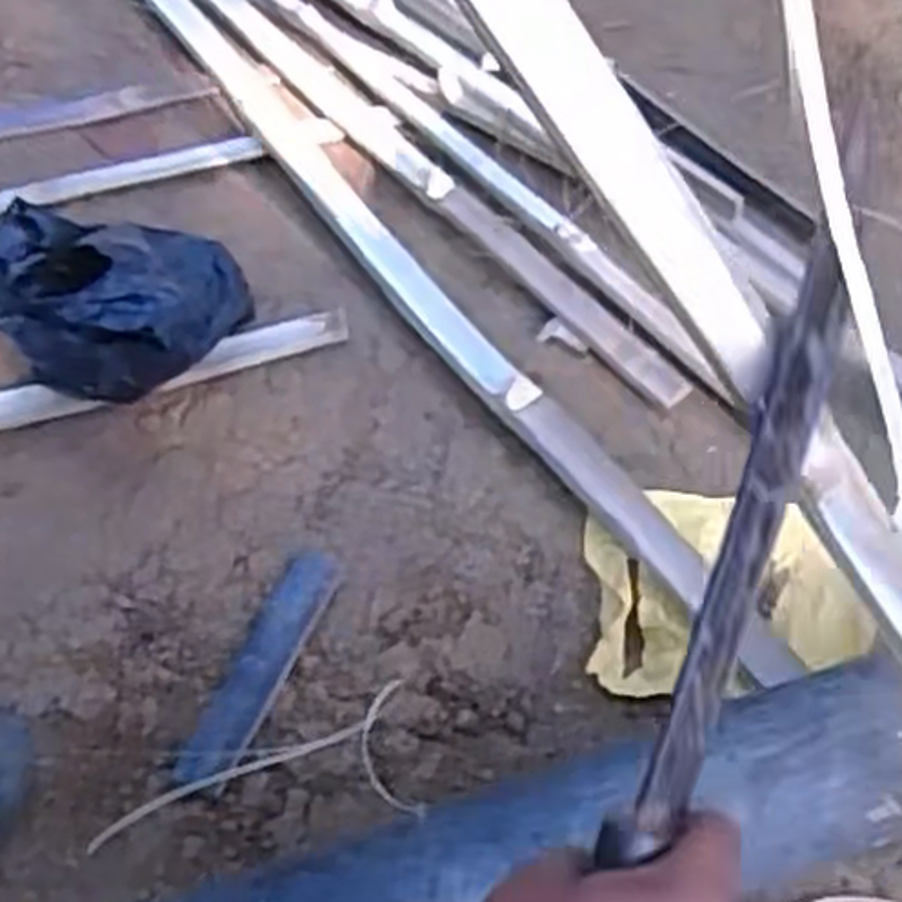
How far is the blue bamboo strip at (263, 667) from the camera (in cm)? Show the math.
Endpoints: (322, 553), (196, 783)
Real span ≈ 15.6 cm
Span in the image = √((322 - 196)² + (783 - 553)²) = 262 px
Focal length ≈ 1280 px
Distance = focal length × real span / span in the image = 1280 × 15.6 / 262 = 76.2 cm
